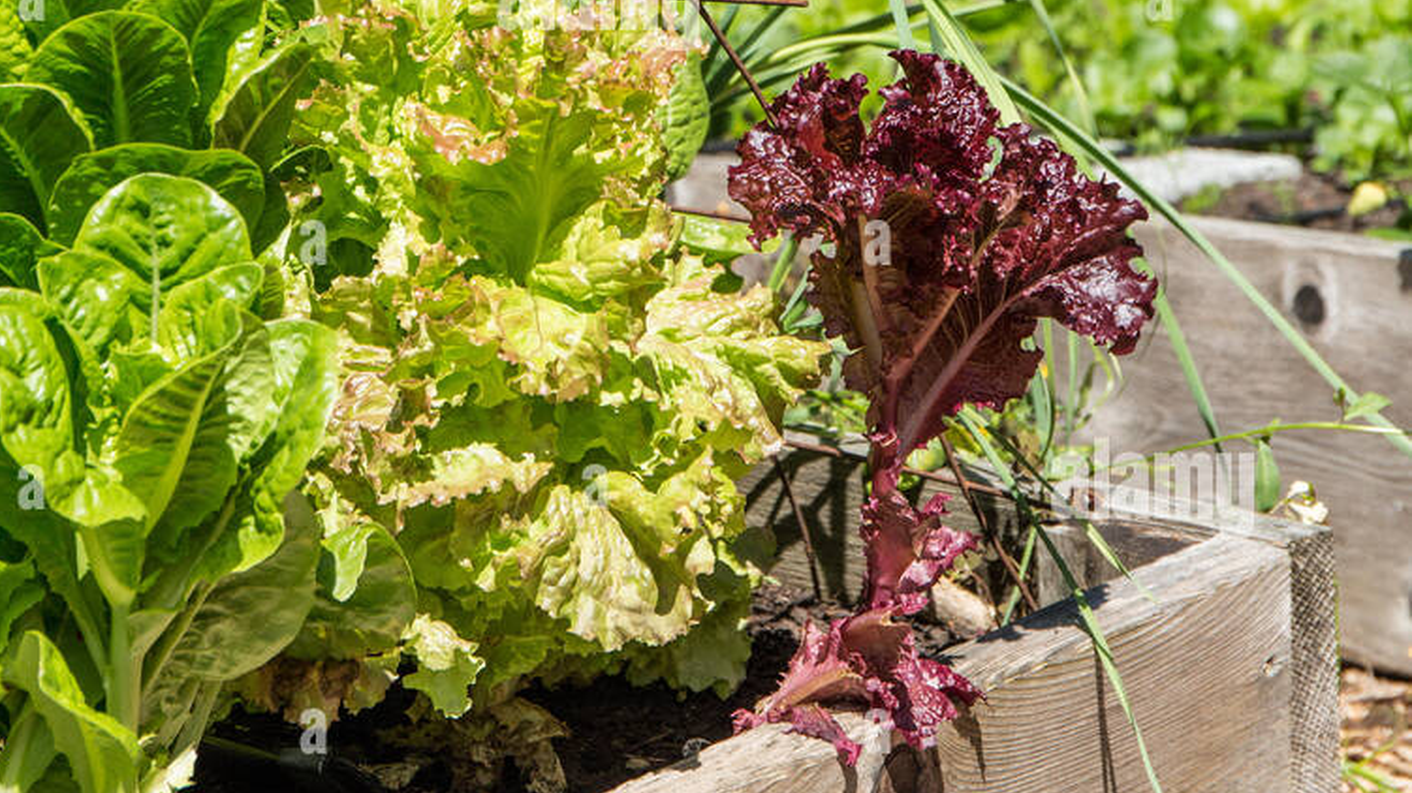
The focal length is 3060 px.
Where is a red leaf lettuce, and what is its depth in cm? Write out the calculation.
Pixel: (927, 329)
Edge pixels: (848, 763), (957, 62)
Size in pixels = sqrt((957 - 848)^2 + (763 - 62)^2) = 709 px
Real size ≈ 38.1 cm
Distance = focal length * real size / size in pixels = 3060 * 38.1 / 709 = 164.4 cm
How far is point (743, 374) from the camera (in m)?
1.652
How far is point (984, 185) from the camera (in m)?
1.636
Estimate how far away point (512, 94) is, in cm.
160.2
